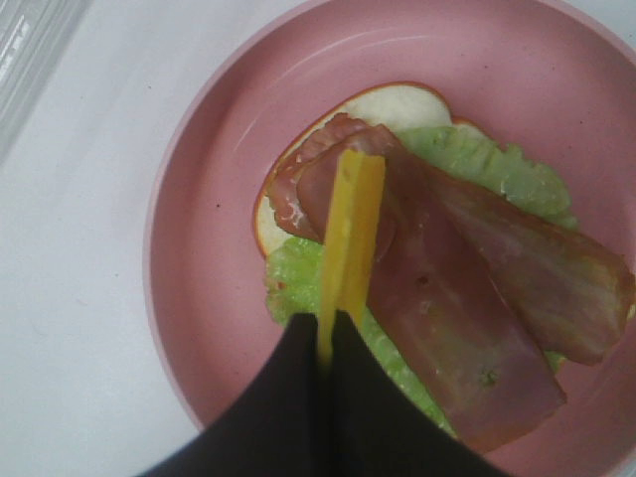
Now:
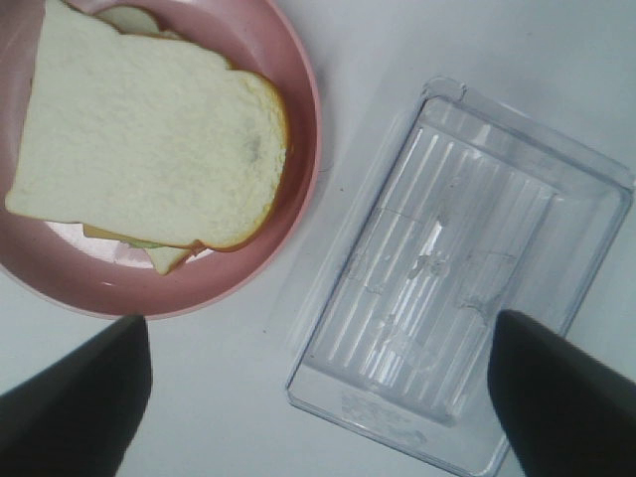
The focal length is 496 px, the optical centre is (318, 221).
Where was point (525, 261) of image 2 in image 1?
out of view
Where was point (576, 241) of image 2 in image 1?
out of view
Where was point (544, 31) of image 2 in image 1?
out of view
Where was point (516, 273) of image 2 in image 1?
out of view
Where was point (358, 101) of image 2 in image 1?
out of view
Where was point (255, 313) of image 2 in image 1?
out of view
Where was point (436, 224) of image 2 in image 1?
out of view
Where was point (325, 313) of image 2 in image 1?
out of view
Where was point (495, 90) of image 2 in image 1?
out of view
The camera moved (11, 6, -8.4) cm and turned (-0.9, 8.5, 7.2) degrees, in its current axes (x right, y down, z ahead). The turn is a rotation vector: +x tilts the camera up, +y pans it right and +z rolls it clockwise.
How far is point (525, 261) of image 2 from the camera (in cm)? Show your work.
In image 1: out of view, so can't triangulate
Depth by eye ~ 32.9 cm
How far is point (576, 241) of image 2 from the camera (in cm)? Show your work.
In image 1: out of view, so can't triangulate
Depth by eye ~ 33.0 cm
